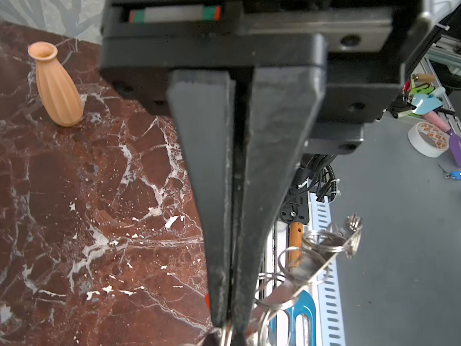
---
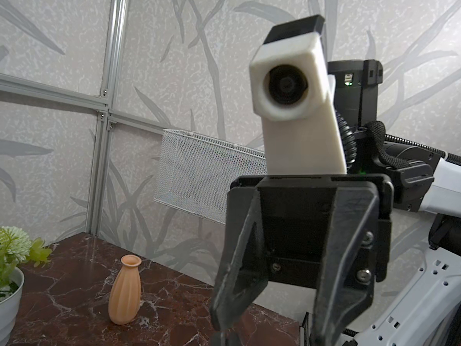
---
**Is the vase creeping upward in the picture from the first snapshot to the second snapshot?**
No.

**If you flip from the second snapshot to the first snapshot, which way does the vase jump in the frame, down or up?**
Up.

